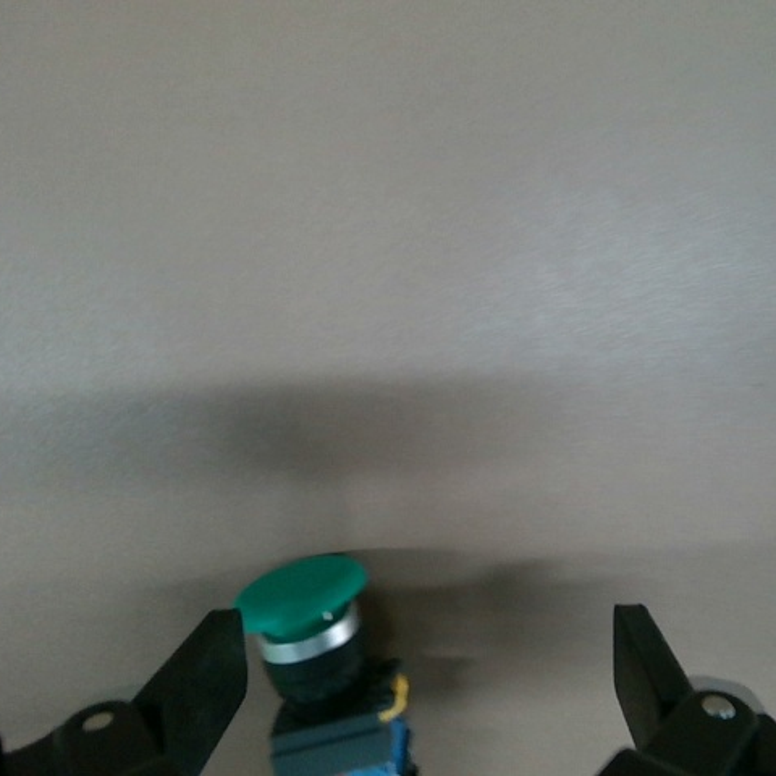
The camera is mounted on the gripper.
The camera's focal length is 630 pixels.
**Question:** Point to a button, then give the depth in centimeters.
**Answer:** (307, 621), 17 cm

